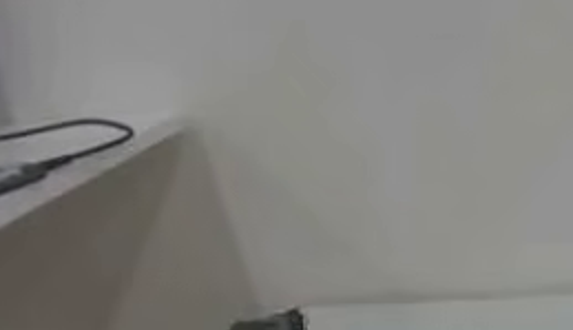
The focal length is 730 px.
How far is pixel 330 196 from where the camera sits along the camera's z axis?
711 millimetres

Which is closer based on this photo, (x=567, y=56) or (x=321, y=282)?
(x=567, y=56)

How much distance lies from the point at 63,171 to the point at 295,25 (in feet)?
0.855

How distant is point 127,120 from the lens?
2.460ft

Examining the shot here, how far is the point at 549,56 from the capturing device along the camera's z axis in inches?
24.68

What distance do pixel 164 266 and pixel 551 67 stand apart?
1.420ft

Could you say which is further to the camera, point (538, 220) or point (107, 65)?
point (107, 65)

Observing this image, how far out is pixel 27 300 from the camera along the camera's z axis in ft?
2.721

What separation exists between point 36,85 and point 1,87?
3.9 centimetres

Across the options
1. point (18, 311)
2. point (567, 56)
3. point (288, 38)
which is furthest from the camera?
point (18, 311)

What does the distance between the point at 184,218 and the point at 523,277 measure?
1.114 ft

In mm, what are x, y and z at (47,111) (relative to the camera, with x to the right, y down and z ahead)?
(-232, -53, 775)

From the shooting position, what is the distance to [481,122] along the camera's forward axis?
25.81 inches

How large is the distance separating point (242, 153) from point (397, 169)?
15.2 centimetres

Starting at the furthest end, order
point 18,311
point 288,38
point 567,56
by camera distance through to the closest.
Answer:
point 18,311 > point 288,38 > point 567,56

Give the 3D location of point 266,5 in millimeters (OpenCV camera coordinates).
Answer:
(-16, -149, 691)

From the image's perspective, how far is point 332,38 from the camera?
68.0 centimetres

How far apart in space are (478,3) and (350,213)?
0.766ft

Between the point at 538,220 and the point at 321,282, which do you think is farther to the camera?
the point at 321,282

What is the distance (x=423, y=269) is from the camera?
699mm

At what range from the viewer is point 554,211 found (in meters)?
0.652

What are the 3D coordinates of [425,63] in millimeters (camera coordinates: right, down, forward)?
(129, -94, 660)

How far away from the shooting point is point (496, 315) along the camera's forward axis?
0.642 m
